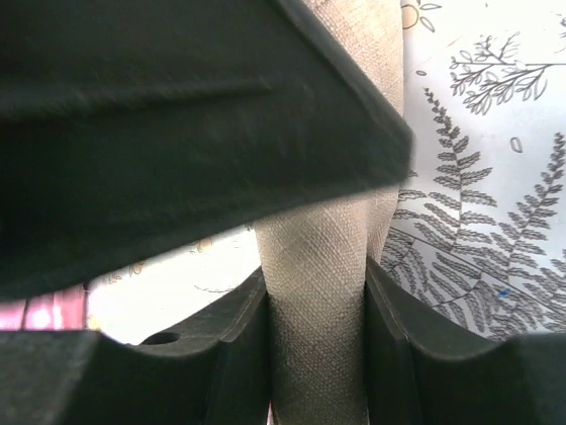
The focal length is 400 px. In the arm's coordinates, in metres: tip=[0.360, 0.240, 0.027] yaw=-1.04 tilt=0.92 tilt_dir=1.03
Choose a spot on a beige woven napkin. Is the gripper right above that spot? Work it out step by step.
Beige woven napkin: at (313, 249)
Going straight down, the gripper lands at: (338, 258)
Gap right in the image ≈ 0.024 m (as if seen from straight overhead; perspective puts the point's pixel left of the landing spot)
Gap up in the image ≈ 0.015 m
Image right, in the arm's axes = (cos(yaw), sin(yaw)) = (cos(-1.04), sin(-1.04)) = (0.506, -0.862)
Image up, in the arm's axes = (-sin(yaw), cos(yaw)) = (0.862, 0.506)
Move = gap right × image right + gap up × image up = 0.024 × (0.506, -0.862) + 0.015 × (0.862, 0.506) = (0.025, -0.013) m
Target = tip + move = (0.360, 0.240) + (0.025, -0.013) = (0.385, 0.227) m
Length of the move = √(0.025² + (-0.013)²) = 0.028 m
Lined up (within 0.02 m)? 0.028 ≥ 0.02, so no
